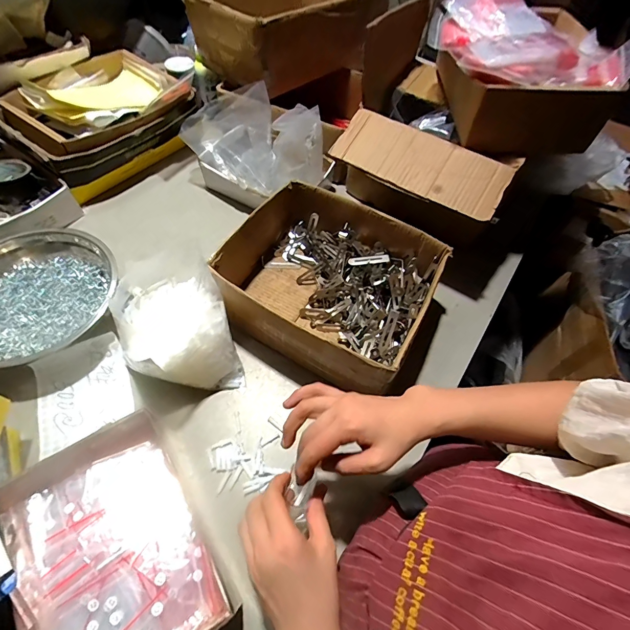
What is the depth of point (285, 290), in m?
0.528
